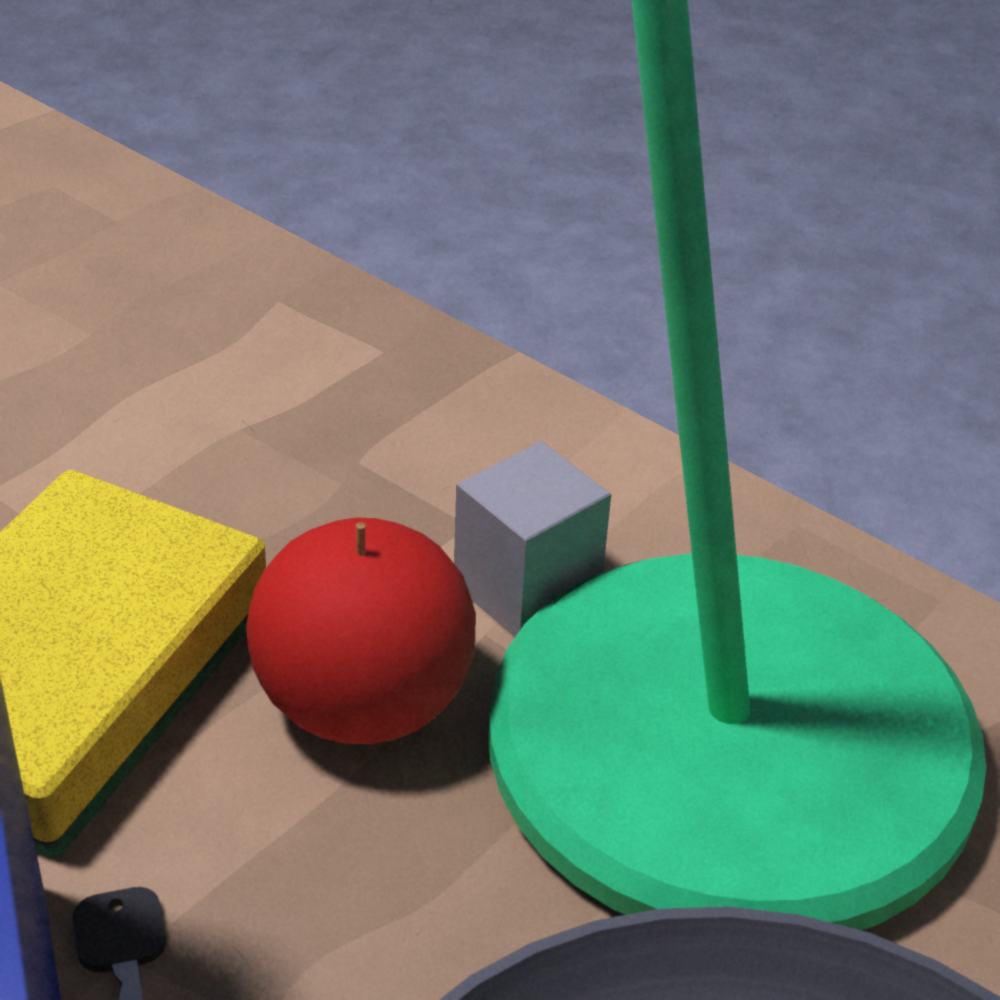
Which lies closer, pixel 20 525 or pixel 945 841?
pixel 945 841

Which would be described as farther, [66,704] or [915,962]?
[66,704]

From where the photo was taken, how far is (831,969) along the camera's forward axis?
1.435ft

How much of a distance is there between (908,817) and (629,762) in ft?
0.253

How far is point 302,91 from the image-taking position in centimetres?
249.8

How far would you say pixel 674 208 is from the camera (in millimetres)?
414

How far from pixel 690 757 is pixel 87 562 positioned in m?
0.187

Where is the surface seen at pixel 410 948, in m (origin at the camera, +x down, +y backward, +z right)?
(0.118, -0.479, -0.024)

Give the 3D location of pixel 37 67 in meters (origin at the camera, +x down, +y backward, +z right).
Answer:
(-0.598, -2.519, -0.640)

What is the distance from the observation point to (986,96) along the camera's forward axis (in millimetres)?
2565

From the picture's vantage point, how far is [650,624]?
1.795 ft

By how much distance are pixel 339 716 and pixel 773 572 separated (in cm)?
15.0

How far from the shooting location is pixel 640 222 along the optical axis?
7.487 feet

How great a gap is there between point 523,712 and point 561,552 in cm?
5.7

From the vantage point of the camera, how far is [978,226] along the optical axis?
2.306 metres

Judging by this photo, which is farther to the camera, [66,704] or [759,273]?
[759,273]

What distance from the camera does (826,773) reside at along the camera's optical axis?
1.660 ft

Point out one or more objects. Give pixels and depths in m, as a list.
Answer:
- sponge (109, 636): 0.520 m
- block (528, 533): 0.538 m
